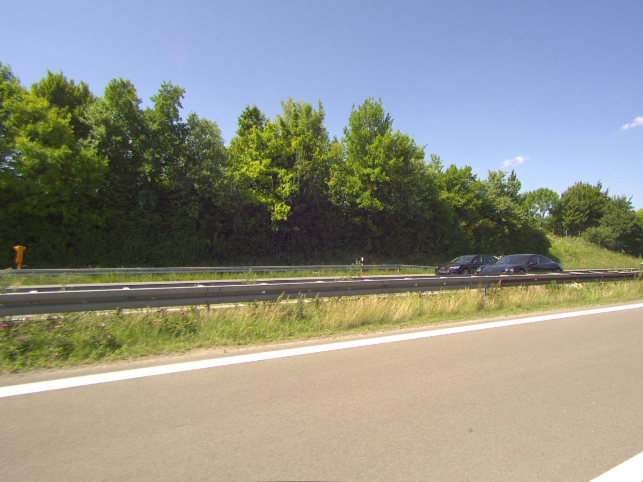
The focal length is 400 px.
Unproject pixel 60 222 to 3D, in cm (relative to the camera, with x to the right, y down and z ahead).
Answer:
(-1662, -115, 2442)

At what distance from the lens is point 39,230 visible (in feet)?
77.9

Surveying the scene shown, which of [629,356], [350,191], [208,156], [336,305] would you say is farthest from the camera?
[350,191]

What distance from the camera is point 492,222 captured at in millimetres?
47371

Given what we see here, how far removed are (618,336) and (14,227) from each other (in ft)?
95.3

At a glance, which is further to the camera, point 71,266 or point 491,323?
point 71,266

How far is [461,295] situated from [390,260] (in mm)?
27856

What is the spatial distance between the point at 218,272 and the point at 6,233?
1261 centimetres

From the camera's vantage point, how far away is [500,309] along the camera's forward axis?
30.9 ft

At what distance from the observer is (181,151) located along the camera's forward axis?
28.3 m

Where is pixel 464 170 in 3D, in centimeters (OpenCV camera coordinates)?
(1699, -805, 4818)

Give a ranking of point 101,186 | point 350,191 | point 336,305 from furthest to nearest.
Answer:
point 350,191
point 101,186
point 336,305

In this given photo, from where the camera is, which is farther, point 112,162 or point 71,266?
point 112,162

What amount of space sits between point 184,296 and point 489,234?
44.6 meters

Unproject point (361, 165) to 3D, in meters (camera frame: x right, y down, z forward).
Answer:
(3.61, -6.57, 36.21)

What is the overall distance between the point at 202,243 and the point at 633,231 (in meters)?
72.8

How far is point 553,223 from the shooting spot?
72833mm

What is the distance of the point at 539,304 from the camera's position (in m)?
10.4

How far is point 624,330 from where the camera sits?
293 inches

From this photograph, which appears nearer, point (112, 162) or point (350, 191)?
point (112, 162)

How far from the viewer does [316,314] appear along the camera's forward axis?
7.39 m

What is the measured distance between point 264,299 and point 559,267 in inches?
451

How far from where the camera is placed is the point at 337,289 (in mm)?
8343
